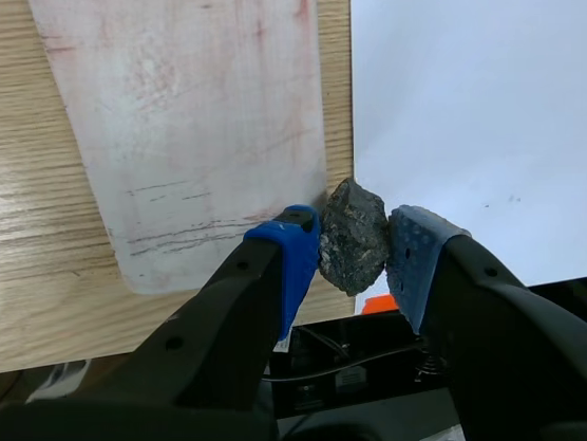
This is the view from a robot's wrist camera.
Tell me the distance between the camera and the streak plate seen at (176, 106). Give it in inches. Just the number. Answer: 3.9
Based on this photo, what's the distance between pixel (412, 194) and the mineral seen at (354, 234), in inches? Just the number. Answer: 0.9
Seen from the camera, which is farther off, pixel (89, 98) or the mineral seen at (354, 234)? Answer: mineral seen at (354, 234)
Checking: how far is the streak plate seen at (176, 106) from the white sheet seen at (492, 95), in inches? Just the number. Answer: 3.6
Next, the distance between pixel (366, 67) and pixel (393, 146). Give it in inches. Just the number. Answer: 1.0
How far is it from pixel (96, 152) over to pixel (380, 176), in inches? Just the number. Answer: 3.1
